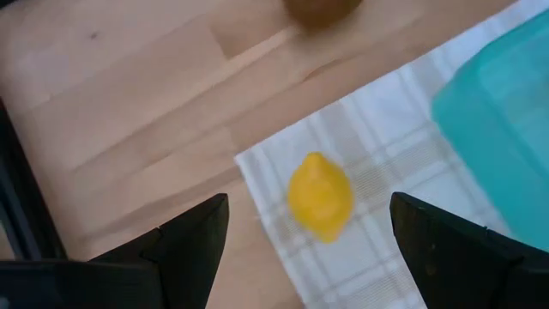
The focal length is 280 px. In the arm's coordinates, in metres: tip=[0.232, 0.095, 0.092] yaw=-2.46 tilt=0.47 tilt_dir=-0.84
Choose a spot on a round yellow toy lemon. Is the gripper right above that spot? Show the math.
Round yellow toy lemon: pixel (319, 188)
Going straight down, the gripper lands at: (296, 200)
Error right in the image: about 0.013 m
Error up in the image: about 0.007 m
Image right, in the arm's axes = (cos(yaw), sin(yaw)) = (cos(-2.46), sin(-2.46)) = (-0.777, -0.630)
Image up, in the arm's axes = (-sin(yaw), cos(yaw)) = (0.630, -0.777)
Move = error right * image right + error up * image up = 0.013 * (-0.777, -0.630) + 0.007 * (0.630, -0.777) = (-0.006, -0.014) m
Target = tip + move = (0.232, 0.095) + (-0.006, -0.014) = (0.226, 0.081) m
Length of the move = sqrt((-0.006)^2 + (-0.014)^2) = 0.015 m
Lined up (within 0.02 m)? 0.015 < 0.02, so yes
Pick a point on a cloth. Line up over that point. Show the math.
Cloth: pixel (372, 131)
Going straight down, the gripper lands at: (296, 200)
Error right in the image: about 0.058 m
Error up in the image: about 0.049 m
Image right, in the arm's axes = (cos(yaw), sin(yaw)) = (cos(-2.46), sin(-2.46)) = (-0.777, -0.630)
Image up, in the arm's axes = (-sin(yaw), cos(yaw)) = (0.630, -0.777)
Move = error right * image right + error up * image up = 0.058 * (-0.777, -0.630) + 0.049 * (0.630, -0.777) = (-0.014, -0.075) m
Target = tip + move = (0.232, 0.095) + (-0.014, -0.075) = (0.218, 0.020) m
Length of the move = sqrt((-0.014)^2 + (-0.075)^2) = 0.076 m
Lined up before the move (within 0.02 m)? 0.076 >= 0.02, so no
